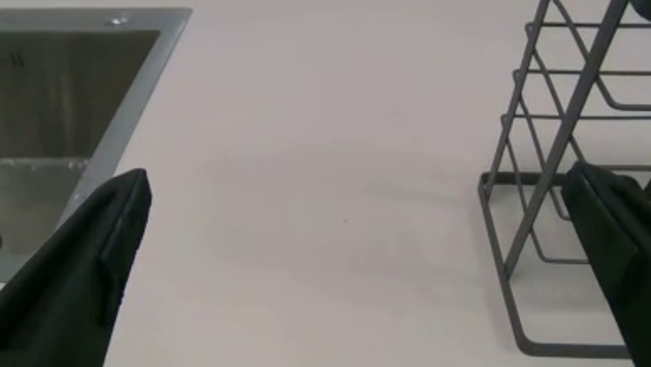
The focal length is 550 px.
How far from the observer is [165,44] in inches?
23.65

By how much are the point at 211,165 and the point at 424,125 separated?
0.188 m

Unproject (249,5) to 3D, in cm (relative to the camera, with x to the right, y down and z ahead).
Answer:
(-9.2, -21.4, 68.5)

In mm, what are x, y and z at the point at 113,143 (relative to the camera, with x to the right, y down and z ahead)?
(-177, -32, 463)

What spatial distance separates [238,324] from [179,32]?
40.3cm

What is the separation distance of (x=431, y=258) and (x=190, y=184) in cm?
19.0

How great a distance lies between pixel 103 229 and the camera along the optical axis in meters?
0.104

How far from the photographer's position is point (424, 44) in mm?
611

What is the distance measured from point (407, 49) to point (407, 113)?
12.6cm

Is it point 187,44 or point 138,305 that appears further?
point 187,44

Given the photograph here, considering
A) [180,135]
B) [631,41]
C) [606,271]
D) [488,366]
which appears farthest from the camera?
[631,41]

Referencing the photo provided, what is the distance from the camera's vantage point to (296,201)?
0.411 metres

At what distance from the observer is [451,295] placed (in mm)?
346

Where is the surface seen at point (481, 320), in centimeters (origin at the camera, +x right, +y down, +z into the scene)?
(9.5, 8.4, 33.1)

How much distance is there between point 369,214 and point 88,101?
421 mm

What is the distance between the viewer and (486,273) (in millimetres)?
359

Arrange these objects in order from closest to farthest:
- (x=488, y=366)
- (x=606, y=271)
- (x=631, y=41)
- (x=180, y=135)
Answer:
1. (x=606, y=271)
2. (x=488, y=366)
3. (x=180, y=135)
4. (x=631, y=41)

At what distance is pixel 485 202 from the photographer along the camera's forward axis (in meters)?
0.406

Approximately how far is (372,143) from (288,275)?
15.8 centimetres

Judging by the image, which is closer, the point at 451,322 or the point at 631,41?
the point at 451,322

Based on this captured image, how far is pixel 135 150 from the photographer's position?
0.457 meters

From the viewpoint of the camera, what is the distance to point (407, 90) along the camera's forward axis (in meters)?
0.534

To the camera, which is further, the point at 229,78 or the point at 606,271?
the point at 229,78
